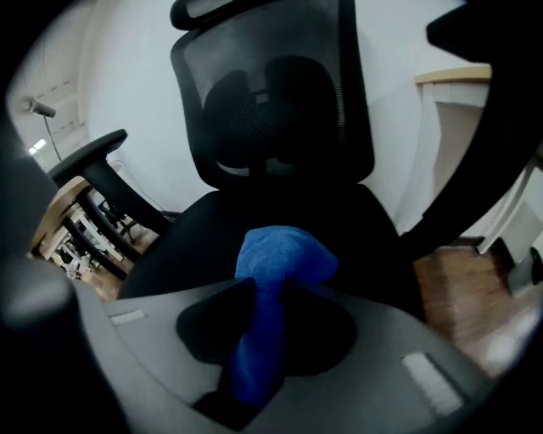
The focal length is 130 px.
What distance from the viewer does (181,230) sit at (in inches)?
10.67

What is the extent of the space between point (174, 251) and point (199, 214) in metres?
0.108

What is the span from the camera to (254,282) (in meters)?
0.096

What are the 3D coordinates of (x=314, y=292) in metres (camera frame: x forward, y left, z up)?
(0.068, -0.025, -0.046)

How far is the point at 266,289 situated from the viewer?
3.74 inches

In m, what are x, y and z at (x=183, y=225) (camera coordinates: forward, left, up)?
(0.285, 0.222, -0.026)

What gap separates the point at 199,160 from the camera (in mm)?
343

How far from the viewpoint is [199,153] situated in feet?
1.079

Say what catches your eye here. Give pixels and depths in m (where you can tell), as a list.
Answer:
- cloth (270, 280): 0.097 m
- seat (374, 234)

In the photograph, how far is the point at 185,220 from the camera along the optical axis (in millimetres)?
295

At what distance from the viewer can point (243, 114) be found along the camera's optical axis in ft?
0.827

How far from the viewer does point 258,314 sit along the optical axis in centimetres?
8.9
